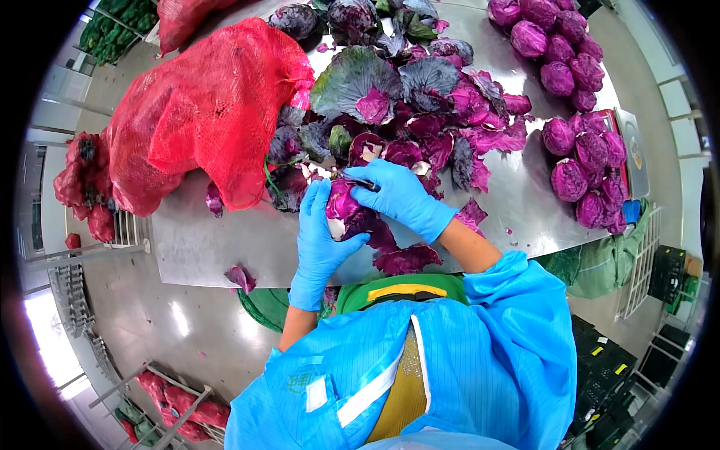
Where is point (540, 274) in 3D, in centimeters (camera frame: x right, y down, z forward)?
(24.2, 7.5, 24.8)

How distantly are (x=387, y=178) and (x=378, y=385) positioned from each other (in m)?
0.25

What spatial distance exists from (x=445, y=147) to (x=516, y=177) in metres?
0.20

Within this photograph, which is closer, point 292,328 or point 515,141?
point 292,328

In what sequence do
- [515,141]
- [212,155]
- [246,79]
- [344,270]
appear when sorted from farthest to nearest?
[344,270]
[515,141]
[246,79]
[212,155]

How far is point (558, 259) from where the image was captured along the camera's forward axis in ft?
2.57

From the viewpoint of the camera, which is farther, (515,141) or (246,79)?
(515,141)

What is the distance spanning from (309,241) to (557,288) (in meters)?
0.37

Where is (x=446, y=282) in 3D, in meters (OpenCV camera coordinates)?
(0.154, 0.120, 0.417)

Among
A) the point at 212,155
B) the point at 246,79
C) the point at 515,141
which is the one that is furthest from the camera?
the point at 515,141

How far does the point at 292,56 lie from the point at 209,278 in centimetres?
58.5

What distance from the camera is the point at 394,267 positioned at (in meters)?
0.46

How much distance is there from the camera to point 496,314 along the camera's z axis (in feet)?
0.80

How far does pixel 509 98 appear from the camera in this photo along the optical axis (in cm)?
42.1

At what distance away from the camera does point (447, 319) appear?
0.730ft

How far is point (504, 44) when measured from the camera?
424 millimetres

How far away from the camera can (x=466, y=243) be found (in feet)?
1.01

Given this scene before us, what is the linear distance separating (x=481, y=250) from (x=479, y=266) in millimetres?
24

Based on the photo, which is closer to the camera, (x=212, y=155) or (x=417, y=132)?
(x=212, y=155)

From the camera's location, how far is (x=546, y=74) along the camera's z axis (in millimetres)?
369

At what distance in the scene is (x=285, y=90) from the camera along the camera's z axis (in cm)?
43.5

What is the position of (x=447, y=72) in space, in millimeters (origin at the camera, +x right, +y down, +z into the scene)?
(156, -289, 361)

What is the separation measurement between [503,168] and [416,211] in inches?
11.96
